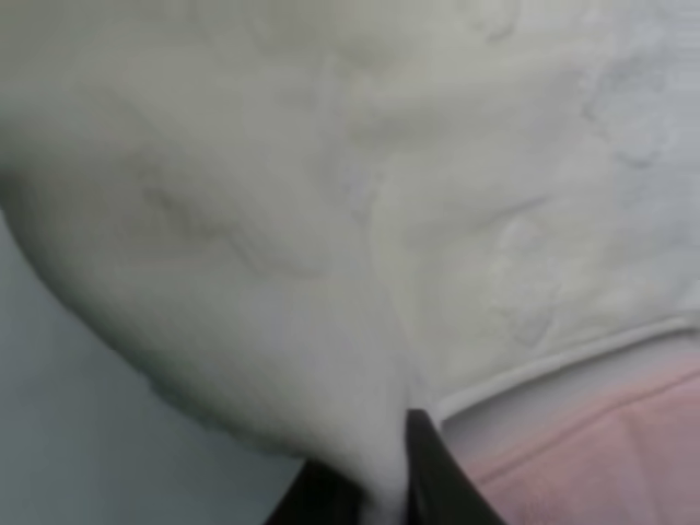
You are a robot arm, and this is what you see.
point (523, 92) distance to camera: 0.200 m.
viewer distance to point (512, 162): 0.203 m.
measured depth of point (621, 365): 0.218 m.
